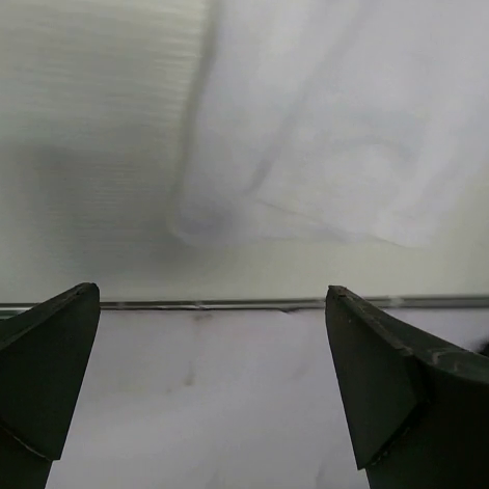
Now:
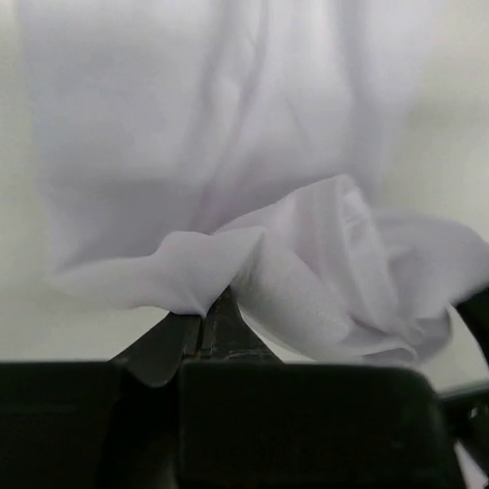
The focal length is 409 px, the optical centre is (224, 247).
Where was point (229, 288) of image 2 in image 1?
moved
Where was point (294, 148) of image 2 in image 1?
out of view
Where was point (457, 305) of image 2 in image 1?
moved
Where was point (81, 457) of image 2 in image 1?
on the gripper
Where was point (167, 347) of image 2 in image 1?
on the gripper
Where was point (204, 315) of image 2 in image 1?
on the gripper
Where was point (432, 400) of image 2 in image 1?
on the gripper
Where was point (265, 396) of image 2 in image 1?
on the gripper
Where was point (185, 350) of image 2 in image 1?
on the gripper
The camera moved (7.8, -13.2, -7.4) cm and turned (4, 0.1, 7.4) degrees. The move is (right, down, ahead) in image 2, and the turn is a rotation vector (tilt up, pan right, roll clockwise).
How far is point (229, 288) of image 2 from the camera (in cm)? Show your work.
Match in image 1: it moved, so can't triangulate
Estimated depth ≈ 13.7 cm
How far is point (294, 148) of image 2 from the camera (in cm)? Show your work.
Match in image 1: out of view, so can't triangulate
Estimated depth ≈ 22.8 cm
